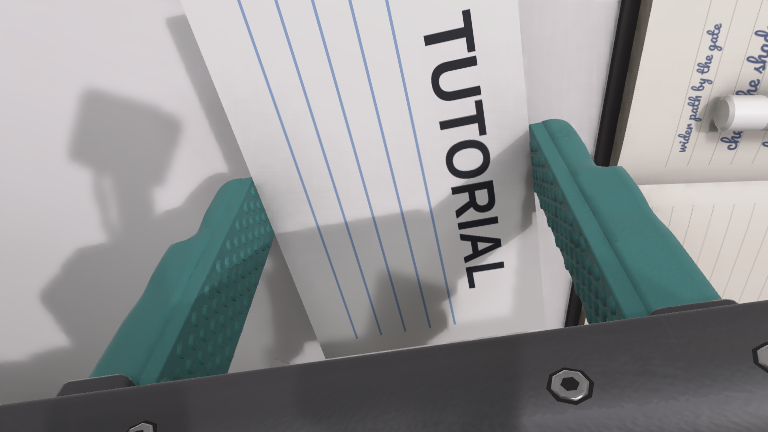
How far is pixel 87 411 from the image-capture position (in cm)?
7.0

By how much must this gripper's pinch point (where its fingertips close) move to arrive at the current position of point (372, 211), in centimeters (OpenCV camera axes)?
(-0.6, 0.8, 0.3)

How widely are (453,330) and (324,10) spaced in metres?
0.11

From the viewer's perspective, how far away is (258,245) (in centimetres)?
14.5

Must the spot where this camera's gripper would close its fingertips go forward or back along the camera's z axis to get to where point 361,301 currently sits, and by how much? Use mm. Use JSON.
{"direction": "forward", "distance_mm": 22}

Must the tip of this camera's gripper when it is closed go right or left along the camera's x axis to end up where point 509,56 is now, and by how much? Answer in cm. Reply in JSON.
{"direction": "right", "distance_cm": 2.8}

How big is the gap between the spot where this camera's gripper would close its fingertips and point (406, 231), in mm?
16

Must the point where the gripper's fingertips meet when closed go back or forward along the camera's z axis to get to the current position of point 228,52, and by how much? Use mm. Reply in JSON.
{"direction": "back", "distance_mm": 21}

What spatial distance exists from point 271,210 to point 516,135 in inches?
2.82

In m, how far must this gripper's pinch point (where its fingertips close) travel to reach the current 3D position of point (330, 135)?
0.02

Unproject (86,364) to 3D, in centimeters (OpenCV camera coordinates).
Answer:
(-13.9, 6.9, 25.2)

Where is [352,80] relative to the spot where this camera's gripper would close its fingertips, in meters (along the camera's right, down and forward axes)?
(-0.011, -0.024, -0.018)

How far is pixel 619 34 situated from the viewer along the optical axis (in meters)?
0.16

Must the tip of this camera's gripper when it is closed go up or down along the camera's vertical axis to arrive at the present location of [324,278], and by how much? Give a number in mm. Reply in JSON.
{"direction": "down", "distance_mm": 29}

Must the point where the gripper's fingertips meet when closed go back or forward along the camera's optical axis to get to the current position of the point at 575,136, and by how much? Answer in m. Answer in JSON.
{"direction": "back", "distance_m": 0.022}

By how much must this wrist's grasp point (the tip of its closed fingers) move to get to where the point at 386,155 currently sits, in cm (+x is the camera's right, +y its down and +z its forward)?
(-0.2, -0.7, -0.7)

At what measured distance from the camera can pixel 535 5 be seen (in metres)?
0.16

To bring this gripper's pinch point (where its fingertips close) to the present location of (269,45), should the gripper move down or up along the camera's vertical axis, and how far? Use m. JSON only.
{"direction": "up", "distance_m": 0.031}

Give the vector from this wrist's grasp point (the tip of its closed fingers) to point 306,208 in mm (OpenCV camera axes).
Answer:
(-25, 8, 3)

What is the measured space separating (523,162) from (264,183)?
0.235 feet
